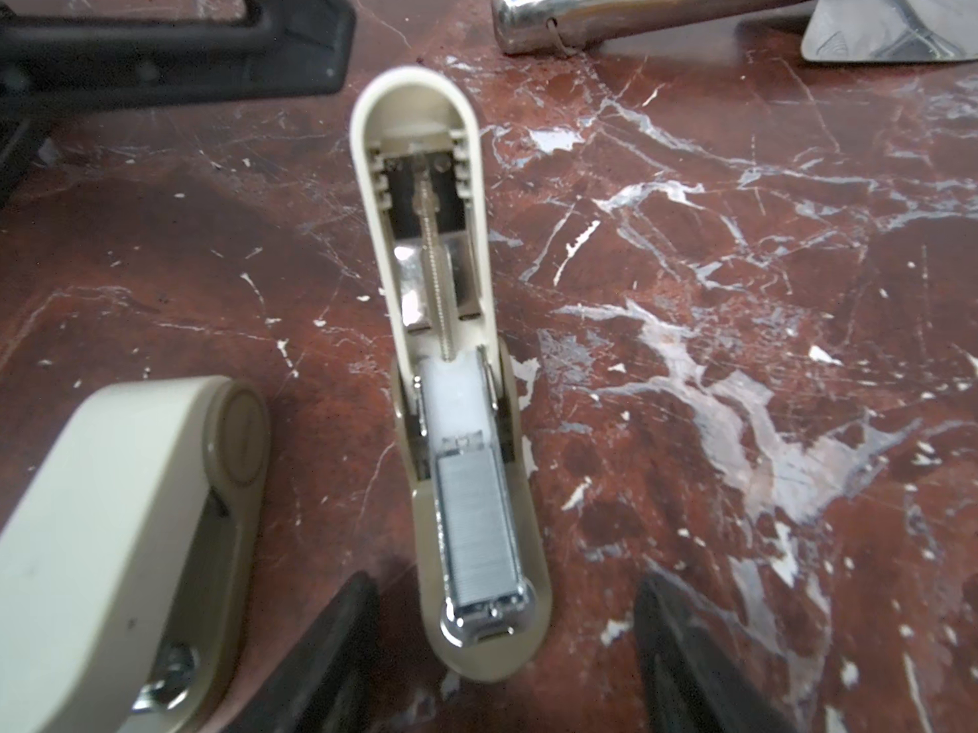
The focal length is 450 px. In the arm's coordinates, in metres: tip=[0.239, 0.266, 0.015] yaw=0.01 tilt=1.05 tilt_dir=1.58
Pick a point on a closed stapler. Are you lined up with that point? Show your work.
Closed stapler: at (108, 529)
Spot straight below the gripper: (496, 594)
Error right in the picture ≈ -0.063 m
Error up in the picture ≈ 0.007 m
Picture right, in the arm's axes = (cos(yaw), sin(yaw)) = (cos(0.01), sin(0.01)) = (1.000, 0.010)
Picture up, in the arm's axes = (-sin(yaw), cos(yaw)) = (-0.010, 1.000)
Move = error right * picture right + error up * picture up = -0.063 * (1.000, 0.010) + 0.007 * (-0.010, 1.000) = (-0.063, 0.006) m
Target = tip + move = (0.239, 0.266) + (-0.063, 0.006) = (0.176, 0.272) m
Distance to move = sqrt((-0.063)^2 + 0.006^2) = 0.063 m
Lined up (within 0.02 m)? 0.063 >= 0.02, so no
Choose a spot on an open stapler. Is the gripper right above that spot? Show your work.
Open stapler: at (453, 378)
Spot straight below the gripper: (496, 594)
Error right in the picture ≈ -0.010 m
Error up in the picture ≈ 0.039 m
Picture right, in the arm's axes = (cos(yaw), sin(yaw)) = (cos(0.01), sin(0.01)) = (1.000, 0.010)
Picture up, in the arm's axes = (-sin(yaw), cos(yaw)) = (-0.010, 1.000)
Move = error right * picture right + error up * picture up = -0.010 * (1.000, 0.010) + 0.039 * (-0.010, 1.000) = (-0.010, 0.039) m
Target = tip + move = (0.239, 0.266) + (-0.010, 0.039) = (0.229, 0.305) m
Distance to move = sqrt((-0.010)^2 + 0.039^2) = 0.040 m
Lined up (within 0.02 m)? 0.040 >= 0.02, so no
